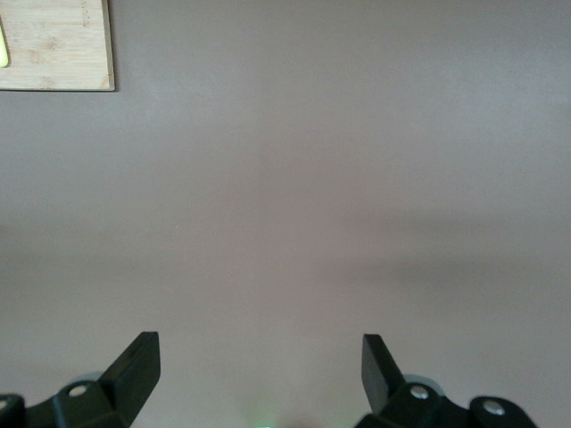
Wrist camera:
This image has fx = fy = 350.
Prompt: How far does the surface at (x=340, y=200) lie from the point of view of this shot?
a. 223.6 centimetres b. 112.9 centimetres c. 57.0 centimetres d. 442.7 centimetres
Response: c

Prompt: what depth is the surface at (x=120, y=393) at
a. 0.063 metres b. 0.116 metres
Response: b

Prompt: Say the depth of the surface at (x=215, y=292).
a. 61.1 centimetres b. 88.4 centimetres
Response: a

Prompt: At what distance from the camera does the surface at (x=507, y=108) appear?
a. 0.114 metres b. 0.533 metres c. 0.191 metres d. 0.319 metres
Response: b

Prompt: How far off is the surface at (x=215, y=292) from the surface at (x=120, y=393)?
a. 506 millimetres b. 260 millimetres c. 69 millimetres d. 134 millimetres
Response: a

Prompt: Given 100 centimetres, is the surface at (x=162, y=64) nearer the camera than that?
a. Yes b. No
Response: a

